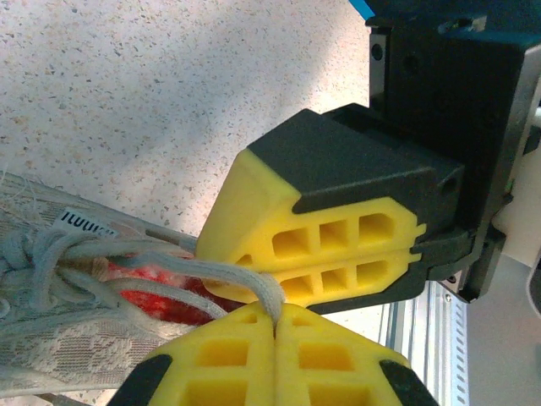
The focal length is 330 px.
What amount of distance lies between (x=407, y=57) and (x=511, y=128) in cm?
3.7

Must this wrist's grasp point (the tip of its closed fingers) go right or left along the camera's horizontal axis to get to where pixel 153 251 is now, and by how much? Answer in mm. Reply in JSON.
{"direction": "left", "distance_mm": 43}

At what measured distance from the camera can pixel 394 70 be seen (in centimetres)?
10.7

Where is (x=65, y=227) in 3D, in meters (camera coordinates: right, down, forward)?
(-0.086, 0.011, 0.137)

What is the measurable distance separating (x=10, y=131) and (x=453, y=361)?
46.8 centimetres

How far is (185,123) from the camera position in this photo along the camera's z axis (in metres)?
0.254

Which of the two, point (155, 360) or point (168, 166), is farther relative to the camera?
point (168, 166)

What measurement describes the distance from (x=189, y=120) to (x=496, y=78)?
0.715ft

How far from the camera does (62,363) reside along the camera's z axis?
12.3 centimetres

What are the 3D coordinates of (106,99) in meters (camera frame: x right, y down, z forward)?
(-0.111, -0.069, 0.220)

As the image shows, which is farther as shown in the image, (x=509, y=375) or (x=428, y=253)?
(x=509, y=375)

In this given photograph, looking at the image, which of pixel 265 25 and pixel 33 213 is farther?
pixel 265 25

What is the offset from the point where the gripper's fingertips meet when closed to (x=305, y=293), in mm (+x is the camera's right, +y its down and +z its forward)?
(10, -5, 12)

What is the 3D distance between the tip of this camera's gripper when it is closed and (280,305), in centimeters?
1.1

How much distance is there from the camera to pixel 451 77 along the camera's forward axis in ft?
0.288

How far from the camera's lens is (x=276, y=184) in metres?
0.087

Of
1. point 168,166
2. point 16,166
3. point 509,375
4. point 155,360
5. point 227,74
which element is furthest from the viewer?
point 509,375

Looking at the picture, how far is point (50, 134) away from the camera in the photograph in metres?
0.192

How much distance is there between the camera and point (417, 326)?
14.20 inches

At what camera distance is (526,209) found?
107mm

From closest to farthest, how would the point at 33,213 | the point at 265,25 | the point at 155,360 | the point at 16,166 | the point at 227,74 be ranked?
the point at 155,360, the point at 33,213, the point at 16,166, the point at 227,74, the point at 265,25

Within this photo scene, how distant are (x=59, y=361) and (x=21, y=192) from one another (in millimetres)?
71

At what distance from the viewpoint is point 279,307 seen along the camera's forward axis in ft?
0.276

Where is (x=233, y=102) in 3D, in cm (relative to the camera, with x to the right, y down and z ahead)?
(-3.3, -8.9, 29.3)

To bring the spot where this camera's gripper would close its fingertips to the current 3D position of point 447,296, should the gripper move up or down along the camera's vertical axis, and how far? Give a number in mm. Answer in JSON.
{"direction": "down", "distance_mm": 86}

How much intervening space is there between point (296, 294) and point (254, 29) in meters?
0.322

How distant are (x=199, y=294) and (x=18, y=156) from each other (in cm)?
13.1
